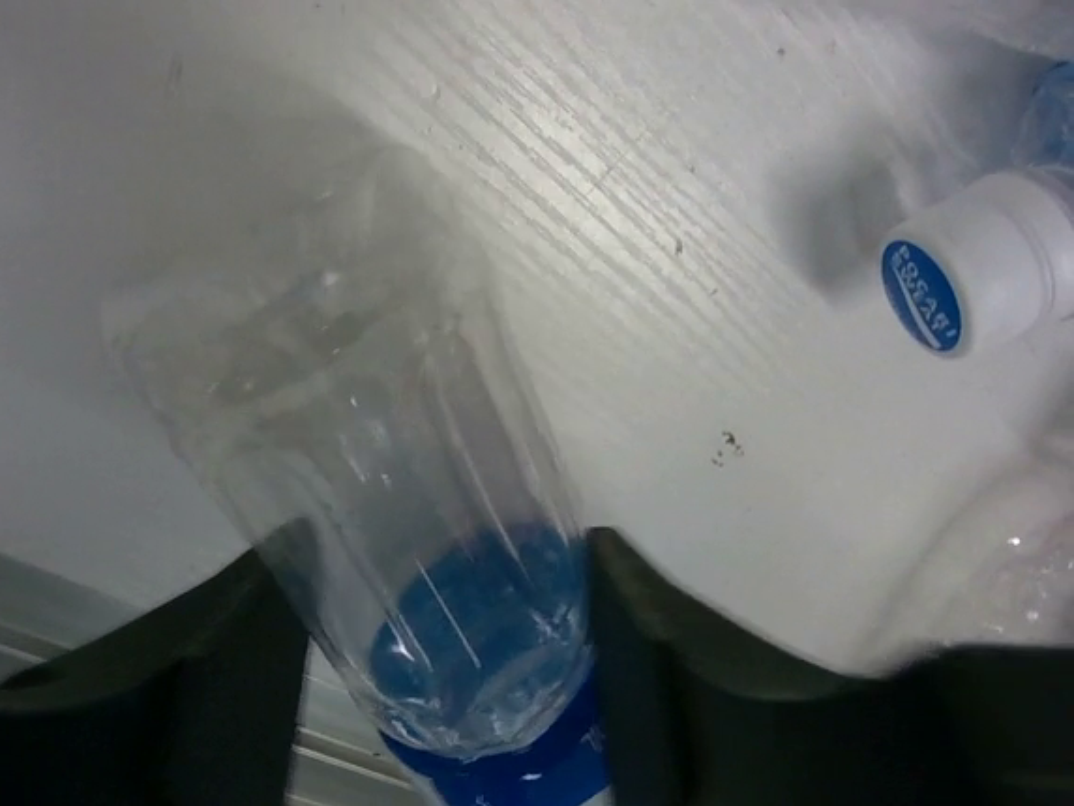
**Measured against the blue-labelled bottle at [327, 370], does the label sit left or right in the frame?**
right

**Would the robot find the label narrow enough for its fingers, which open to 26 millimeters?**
yes

